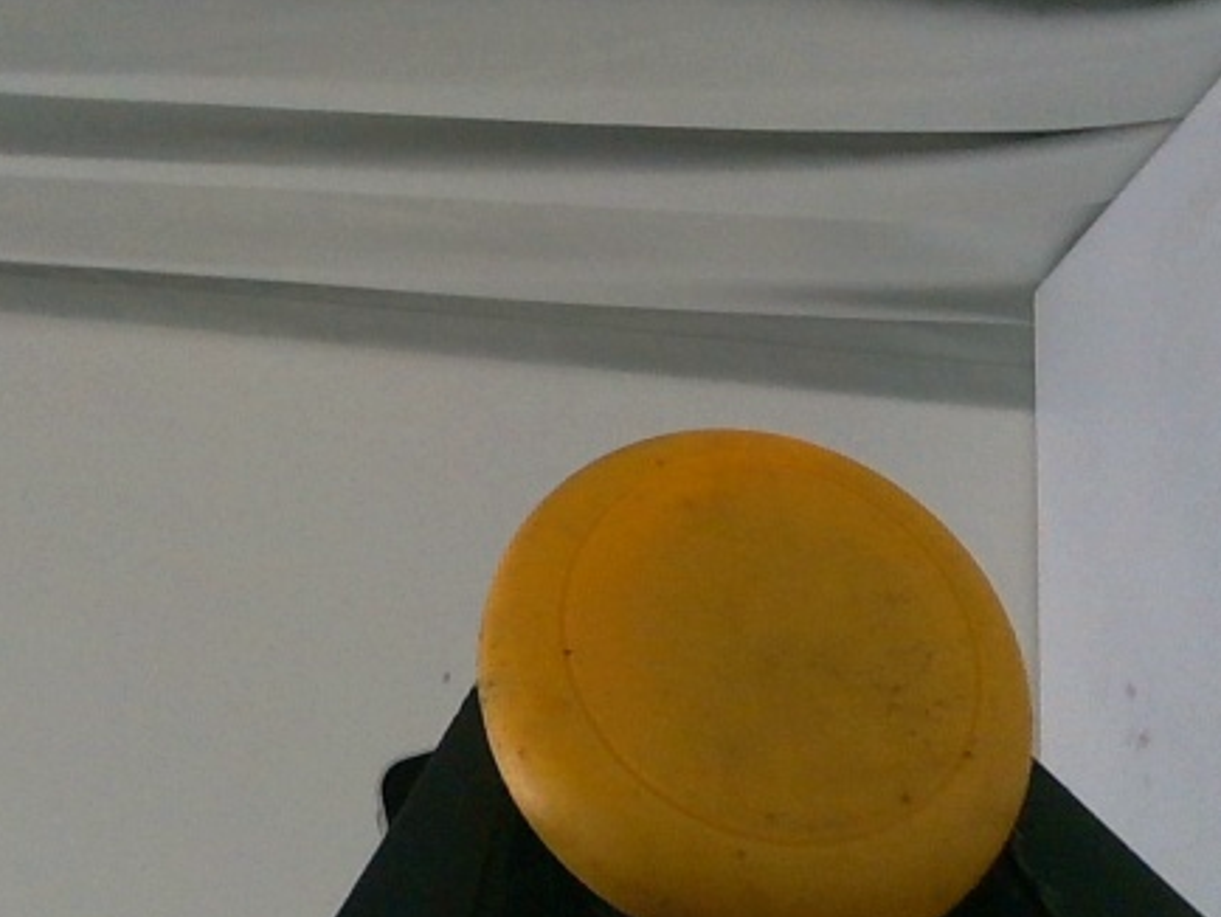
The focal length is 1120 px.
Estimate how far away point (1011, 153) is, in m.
0.64
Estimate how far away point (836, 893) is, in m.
0.06
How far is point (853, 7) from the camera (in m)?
0.51
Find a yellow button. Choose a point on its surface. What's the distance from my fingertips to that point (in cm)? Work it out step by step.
Where the fingertips would meet: at (654, 656), depth ≈ 10.0 cm
Yellow button: at (755, 687), depth ≈ 6.8 cm
Forward = object depth − fingertip depth = 6.8 − 10.0 = -3.2 cm
Right of the fingertips ≈ 0.4 cm
Down from the fingertips ≈ -0.5 cm
Total distance = √(forward² + right² + down²) = √((-3.2)² + 0.4² + (-0.5)²) = 3.3 cm
